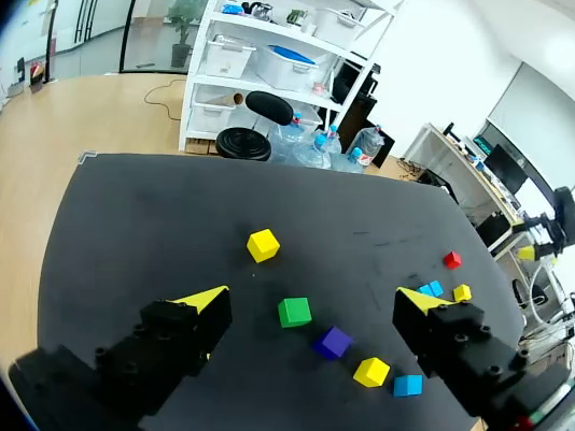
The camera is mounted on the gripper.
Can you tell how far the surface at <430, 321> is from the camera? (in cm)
6.6 centimetres.
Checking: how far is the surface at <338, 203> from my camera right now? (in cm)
45.5 centimetres.
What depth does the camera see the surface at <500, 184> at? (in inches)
64.0 inches.
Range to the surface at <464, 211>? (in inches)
91.4 inches.
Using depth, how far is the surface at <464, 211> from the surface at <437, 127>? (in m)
1.171 metres.
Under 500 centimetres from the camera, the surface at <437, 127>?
Yep.
